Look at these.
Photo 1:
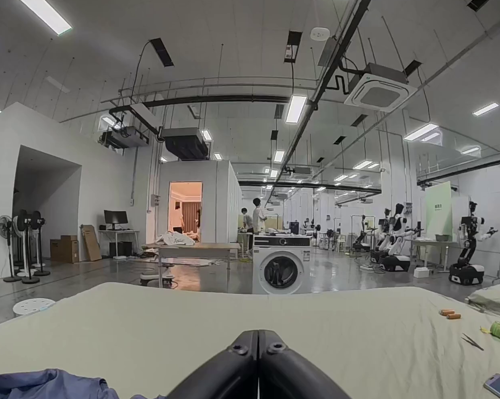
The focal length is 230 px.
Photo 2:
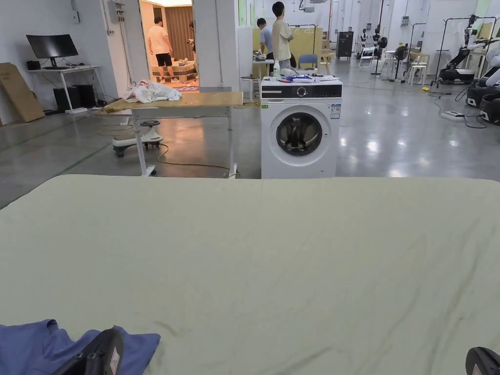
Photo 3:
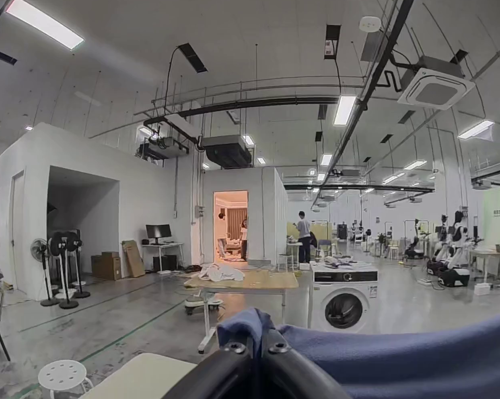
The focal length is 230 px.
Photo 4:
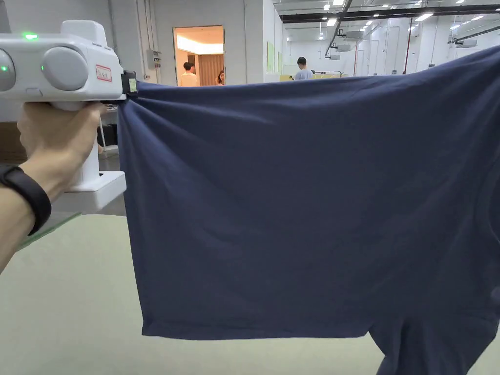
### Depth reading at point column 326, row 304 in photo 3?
It's about 1.76 metres away.

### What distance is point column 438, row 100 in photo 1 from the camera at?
Close to 5.52 metres.

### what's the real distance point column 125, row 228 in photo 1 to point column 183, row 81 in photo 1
Roughly 4.68 metres.

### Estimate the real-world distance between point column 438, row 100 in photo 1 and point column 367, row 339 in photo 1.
About 8.61 metres, straight-line.

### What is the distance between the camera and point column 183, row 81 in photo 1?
6.32 metres.

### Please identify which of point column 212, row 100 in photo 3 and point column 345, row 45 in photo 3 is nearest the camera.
Point column 345, row 45 in photo 3 is closest.

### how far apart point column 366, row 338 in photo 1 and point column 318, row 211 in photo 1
roughly 8.01 metres

